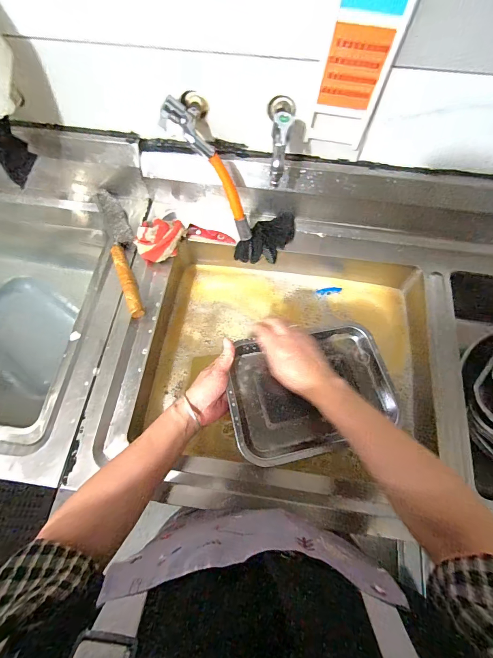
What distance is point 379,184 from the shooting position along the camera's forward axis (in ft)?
2.027

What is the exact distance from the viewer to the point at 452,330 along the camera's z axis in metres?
0.594

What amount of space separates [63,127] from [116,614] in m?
0.806

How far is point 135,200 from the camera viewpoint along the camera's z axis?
2.398 feet

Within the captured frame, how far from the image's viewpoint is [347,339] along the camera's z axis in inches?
22.14

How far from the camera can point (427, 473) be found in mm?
361

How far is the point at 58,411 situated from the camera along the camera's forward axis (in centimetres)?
52.8

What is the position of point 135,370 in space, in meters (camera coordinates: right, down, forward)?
(-0.192, 0.071, 0.561)

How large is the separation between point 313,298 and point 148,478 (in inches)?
19.68

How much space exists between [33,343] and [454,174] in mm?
936

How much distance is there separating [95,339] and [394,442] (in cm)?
50.3

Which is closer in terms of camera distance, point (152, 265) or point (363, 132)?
point (363, 132)

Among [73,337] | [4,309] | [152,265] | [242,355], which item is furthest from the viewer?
[4,309]

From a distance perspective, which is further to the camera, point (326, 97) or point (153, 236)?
point (153, 236)

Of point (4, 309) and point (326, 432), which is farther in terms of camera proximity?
point (4, 309)

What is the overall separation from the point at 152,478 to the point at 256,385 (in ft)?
0.629

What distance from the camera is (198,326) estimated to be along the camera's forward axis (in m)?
0.702

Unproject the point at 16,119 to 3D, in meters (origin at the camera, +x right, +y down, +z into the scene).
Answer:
(-0.429, -0.389, 0.603)

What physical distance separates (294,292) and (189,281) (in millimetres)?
245

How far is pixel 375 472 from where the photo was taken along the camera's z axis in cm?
38.8

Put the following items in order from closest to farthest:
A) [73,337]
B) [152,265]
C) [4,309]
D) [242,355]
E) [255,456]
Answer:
[255,456] < [242,355] < [73,337] < [152,265] < [4,309]

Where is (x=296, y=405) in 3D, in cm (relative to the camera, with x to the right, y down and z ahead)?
(7.7, 11.8, 50.1)

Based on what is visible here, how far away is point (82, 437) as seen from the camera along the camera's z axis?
51.4 centimetres
